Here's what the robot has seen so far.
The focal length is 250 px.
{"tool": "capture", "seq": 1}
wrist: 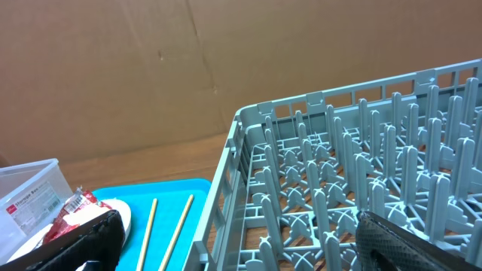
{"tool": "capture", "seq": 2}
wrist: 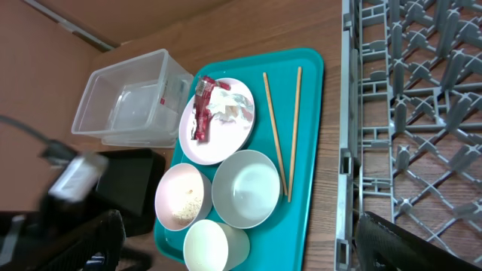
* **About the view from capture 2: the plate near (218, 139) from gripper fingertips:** 39.9 centimetres
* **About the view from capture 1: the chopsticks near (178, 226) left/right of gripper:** left
